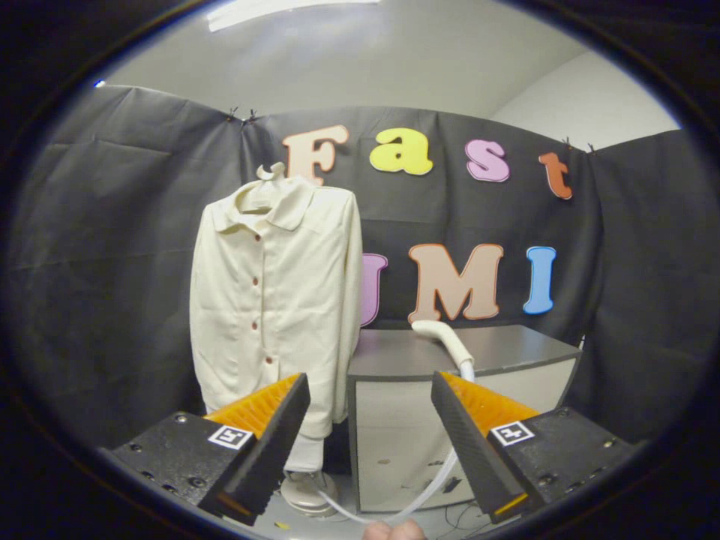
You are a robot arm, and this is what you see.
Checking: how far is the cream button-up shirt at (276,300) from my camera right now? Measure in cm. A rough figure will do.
The camera is 48 cm from the cream button-up shirt at (276,300).
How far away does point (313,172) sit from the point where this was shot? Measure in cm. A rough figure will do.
85 cm or so.
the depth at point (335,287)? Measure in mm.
470 mm.
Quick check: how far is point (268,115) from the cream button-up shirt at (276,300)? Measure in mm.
~1021 mm
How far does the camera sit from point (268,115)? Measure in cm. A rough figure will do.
88 cm or so.
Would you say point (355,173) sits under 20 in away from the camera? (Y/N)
N
